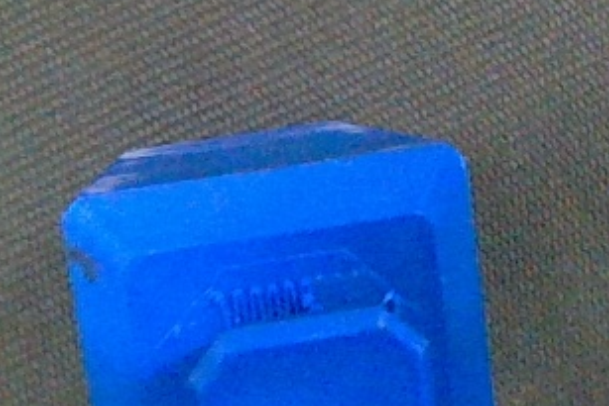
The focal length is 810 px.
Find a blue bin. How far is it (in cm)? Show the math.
Location: (278, 296)
Opposite edges: (88, 377), (482, 312)
Apparent span = √((482 - 88)² + (377 - 312)²) = 399 px
True span ≈ 4.3 cm
Depth = focal length · true span / apparent span = 810 · 4.3 / 399 = 8.7 cm
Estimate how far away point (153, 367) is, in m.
0.083
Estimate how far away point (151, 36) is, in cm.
16.0
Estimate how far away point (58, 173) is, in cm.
16.0
